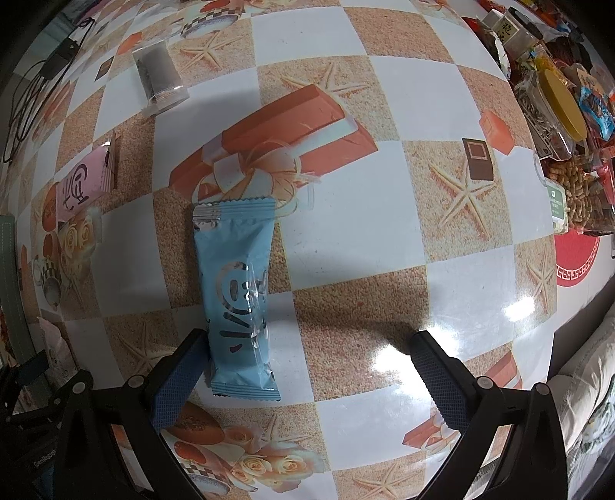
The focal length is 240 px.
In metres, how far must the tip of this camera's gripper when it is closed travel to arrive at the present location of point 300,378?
0.031

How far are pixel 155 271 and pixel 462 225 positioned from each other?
15.9 cm

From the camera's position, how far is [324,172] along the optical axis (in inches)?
3.93

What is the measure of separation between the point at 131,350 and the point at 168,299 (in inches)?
1.99

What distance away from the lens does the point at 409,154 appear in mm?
99

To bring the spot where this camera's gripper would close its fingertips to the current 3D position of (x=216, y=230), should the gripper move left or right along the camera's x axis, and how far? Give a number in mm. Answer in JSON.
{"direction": "left", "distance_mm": 40}

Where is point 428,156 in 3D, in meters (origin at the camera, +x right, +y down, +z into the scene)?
(0.059, -0.053, 0.099)

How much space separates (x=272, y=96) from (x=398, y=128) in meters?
0.065

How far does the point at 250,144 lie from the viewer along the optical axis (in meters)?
0.099

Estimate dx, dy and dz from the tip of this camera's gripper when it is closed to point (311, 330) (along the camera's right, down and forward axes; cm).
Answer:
(-0.1, -0.6, -2.4)

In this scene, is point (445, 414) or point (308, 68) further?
point (308, 68)

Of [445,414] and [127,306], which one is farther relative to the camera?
[127,306]

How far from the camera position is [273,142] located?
0.099m

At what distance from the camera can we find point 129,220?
10.1 cm

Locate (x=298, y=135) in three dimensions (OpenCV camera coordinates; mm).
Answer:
(-5, -59, 98)

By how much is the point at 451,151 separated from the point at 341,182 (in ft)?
0.210

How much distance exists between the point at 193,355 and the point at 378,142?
0.127m

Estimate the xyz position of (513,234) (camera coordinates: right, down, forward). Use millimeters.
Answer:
(118, -16, 100)

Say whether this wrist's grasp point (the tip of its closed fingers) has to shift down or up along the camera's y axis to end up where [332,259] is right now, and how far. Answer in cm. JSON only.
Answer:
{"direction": "up", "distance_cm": 3.8}

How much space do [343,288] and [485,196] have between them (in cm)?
9.3

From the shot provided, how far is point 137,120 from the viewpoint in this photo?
0.097 meters

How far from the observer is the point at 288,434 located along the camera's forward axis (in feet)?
0.355

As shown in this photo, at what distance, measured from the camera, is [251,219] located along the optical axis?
0.309ft

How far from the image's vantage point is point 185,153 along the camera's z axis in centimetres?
9.9
